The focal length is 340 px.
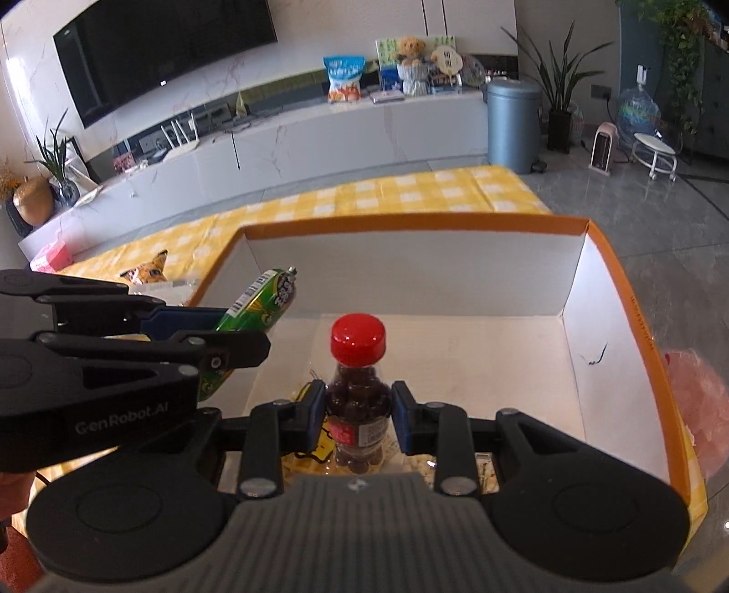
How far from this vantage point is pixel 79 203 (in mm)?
1381

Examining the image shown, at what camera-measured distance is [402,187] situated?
498 mm

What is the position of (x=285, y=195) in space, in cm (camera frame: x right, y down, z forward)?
(-33.4, -49.5, 143.1)

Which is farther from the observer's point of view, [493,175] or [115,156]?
[115,156]

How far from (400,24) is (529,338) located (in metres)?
1.606

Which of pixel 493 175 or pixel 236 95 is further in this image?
pixel 236 95

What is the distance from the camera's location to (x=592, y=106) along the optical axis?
1.398 metres

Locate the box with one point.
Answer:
(606,256)

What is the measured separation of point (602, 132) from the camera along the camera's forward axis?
42.92 inches

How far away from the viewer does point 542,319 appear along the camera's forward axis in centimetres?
28.7

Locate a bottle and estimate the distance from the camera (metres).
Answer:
(359, 397), 0.125 metres

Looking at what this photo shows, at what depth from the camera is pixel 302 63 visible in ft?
4.246

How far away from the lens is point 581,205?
1072 millimetres

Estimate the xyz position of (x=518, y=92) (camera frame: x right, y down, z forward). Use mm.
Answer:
(613, -838, 1034)

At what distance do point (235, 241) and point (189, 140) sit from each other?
1.617 meters

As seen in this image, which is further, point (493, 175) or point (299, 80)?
point (299, 80)

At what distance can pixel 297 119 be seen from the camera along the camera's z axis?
1304 millimetres

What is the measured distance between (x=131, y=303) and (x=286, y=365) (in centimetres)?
17.0

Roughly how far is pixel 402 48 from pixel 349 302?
149.6cm
